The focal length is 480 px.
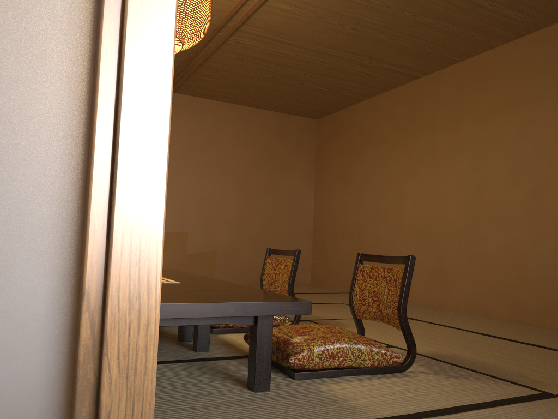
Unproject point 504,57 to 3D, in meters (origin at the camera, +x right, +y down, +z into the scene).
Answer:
(2.06, -1.48, 4.42)

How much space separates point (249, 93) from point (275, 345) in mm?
4585

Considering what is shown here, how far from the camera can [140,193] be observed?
230mm

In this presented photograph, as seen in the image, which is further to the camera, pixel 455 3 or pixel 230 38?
pixel 230 38

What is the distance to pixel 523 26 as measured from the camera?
4074 mm

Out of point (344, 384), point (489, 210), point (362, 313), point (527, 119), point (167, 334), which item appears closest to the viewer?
point (344, 384)

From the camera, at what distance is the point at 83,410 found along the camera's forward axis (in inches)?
8.7

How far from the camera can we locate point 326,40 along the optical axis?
178 inches

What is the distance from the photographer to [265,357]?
1864 mm

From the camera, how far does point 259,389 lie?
1849 mm

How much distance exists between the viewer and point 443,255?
491 centimetres

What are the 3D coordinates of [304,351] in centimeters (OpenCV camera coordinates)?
(11, 56, 203)

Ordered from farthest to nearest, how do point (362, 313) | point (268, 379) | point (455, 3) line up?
point (455, 3), point (362, 313), point (268, 379)

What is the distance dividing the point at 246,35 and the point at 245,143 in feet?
7.72

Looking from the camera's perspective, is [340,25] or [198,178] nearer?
[340,25]

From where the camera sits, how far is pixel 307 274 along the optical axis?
7.14 metres

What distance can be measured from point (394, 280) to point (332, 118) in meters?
4.89

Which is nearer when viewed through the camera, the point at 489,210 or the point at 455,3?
the point at 455,3

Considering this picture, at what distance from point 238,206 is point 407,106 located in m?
2.58

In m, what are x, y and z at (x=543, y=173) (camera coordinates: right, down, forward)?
(2.19, -0.38, 4.01)

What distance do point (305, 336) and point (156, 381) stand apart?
2.21ft

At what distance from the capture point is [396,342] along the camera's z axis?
2977 mm

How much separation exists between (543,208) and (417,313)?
140 cm
